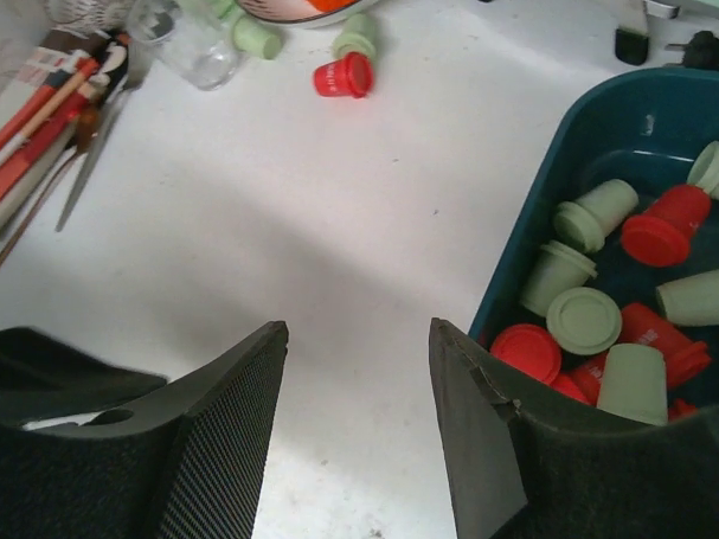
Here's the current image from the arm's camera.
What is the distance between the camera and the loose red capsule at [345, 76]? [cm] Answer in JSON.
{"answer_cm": 37.6}

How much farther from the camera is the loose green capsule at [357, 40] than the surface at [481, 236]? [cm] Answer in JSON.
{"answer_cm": 5.8}

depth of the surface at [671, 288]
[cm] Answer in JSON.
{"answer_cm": 25.5}

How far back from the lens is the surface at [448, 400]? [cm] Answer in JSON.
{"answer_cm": 11.7}

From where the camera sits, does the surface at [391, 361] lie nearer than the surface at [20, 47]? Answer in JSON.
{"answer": true}

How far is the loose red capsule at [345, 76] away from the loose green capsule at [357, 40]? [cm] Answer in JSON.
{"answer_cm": 3.4}

